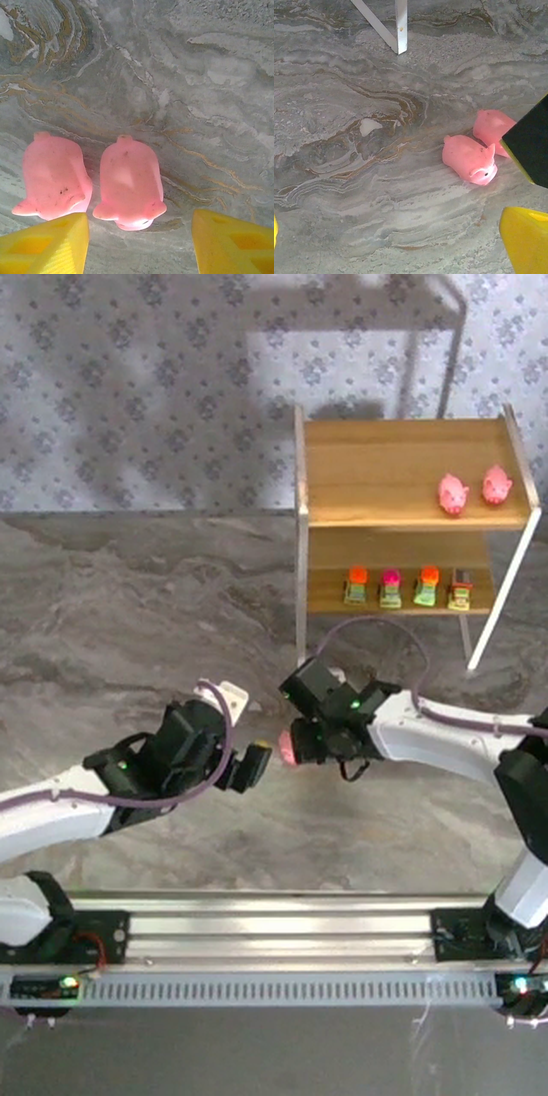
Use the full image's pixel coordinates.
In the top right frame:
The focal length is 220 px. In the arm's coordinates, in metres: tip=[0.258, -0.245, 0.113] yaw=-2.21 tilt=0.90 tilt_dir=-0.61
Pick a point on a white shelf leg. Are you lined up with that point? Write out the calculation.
White shelf leg: at (399, 25)
Going straight down, the gripper lands at: (390, 233)
Gap right in the picture ~ 0.011 m
Gap up in the picture ~ 0.183 m
Picture right, in the arm's axes = (cos(yaw), sin(yaw)) = (cos(-2.21), sin(-2.21)) = (-0.597, -0.803)
Picture up, in the arm's axes = (-sin(yaw), cos(yaw)) = (0.803, -0.597)
Move = gap right * picture right + gap up * picture up = 0.011 * (-0.597, -0.803) + 0.183 * (0.803, -0.597) = (0.140, -0.118) m
Target = tip + move = (0.258, -0.245) + (0.140, -0.118) = (0.398, -0.363) m
Length of the move = sqrt(0.140**2 + (-0.118)**2) = 0.183 m
Lined up (within 0.02 m)? 0.183 >= 0.02, so no
